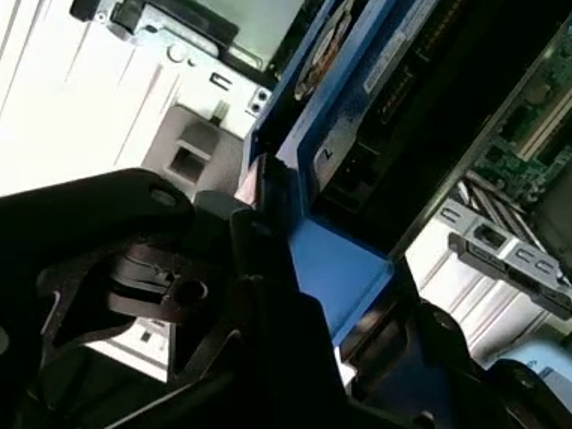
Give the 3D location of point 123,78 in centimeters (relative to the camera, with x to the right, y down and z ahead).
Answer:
(-13.2, -11.0, 49.0)

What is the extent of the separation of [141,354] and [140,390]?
1.089m

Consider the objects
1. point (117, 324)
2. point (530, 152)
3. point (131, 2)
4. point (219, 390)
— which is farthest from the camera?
point (530, 152)

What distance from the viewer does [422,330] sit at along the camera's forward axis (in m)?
0.121

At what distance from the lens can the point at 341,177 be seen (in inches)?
5.38

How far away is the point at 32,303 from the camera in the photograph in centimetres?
7.5

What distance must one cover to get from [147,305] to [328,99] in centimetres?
7.7

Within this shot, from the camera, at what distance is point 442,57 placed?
127 millimetres

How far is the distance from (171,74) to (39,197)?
41.3cm

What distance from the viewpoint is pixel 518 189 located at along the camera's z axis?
0.494 m

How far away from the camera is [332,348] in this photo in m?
0.090

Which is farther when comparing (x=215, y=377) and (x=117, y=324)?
(x=117, y=324)

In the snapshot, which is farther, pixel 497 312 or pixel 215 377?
pixel 497 312

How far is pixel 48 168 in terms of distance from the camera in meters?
0.525

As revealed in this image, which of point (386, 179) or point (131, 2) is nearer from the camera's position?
point (386, 179)

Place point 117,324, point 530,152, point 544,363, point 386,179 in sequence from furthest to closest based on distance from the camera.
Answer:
point 544,363 > point 530,152 > point 386,179 > point 117,324

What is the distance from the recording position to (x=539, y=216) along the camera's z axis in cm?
48.6

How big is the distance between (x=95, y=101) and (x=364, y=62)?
39.7cm

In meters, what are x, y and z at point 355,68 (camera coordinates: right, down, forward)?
(0.017, -0.036, 0.151)

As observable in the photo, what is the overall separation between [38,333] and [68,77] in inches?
18.21

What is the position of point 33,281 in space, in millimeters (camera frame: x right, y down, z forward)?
(-34, 9, 78)

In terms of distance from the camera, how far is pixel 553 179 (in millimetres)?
489
